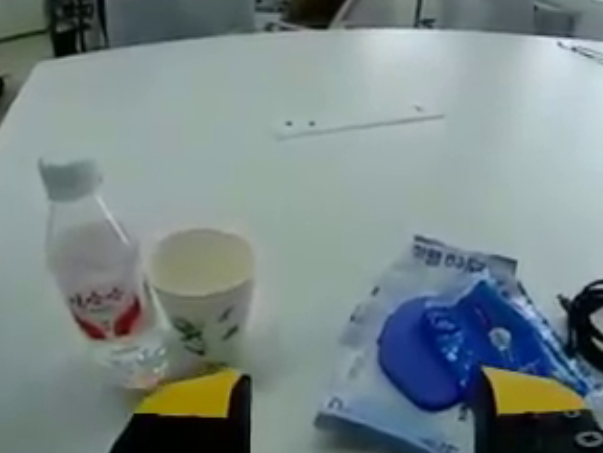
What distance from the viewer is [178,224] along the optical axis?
44.1cm

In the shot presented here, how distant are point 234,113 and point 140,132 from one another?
5.89 inches

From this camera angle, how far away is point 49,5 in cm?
372.2

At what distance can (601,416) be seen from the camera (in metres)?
0.256

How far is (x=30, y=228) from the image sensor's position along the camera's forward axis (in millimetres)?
423

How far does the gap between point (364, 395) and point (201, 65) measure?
76.6cm

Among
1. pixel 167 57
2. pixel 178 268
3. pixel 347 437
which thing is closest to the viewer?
pixel 347 437

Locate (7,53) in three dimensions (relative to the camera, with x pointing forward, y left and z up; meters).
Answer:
(3.785, 3.332, 1.755)

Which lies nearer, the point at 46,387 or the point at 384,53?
the point at 46,387

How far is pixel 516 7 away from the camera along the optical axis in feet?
5.266

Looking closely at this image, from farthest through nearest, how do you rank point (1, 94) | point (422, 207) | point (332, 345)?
point (1, 94) → point (422, 207) → point (332, 345)

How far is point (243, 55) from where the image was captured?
92.2 cm

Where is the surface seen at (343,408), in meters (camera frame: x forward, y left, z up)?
(0.267, -0.024, -0.118)

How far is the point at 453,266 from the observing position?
1.233 ft

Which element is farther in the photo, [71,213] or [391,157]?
[391,157]

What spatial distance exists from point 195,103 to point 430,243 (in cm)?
47.4

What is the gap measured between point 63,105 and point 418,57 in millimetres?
793

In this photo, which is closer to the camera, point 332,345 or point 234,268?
point 234,268

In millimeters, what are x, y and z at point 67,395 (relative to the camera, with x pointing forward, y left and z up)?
(277, 176, -127)

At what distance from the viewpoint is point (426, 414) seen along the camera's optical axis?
271 mm

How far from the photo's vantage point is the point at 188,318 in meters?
0.273

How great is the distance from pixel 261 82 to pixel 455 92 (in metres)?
0.372

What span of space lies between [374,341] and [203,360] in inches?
4.98
